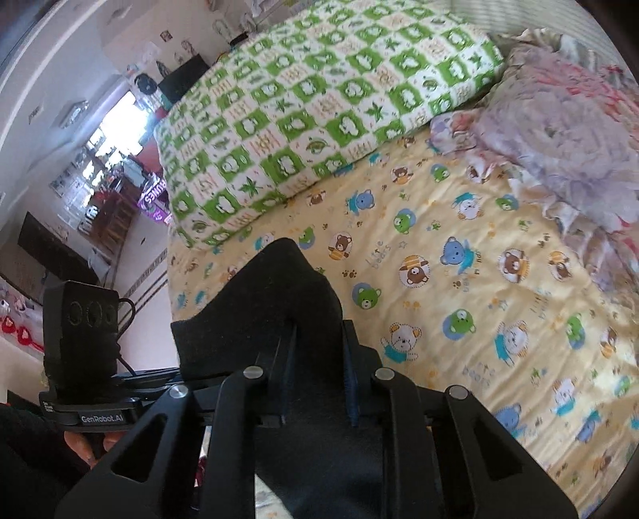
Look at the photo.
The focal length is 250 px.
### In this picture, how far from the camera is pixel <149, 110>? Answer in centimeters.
181.8

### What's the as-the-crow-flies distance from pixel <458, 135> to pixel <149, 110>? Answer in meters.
2.965

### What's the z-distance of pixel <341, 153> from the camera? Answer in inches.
11.4

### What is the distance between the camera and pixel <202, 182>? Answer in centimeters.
29.5

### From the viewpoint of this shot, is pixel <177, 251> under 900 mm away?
Yes.

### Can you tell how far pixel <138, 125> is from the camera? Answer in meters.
1.908

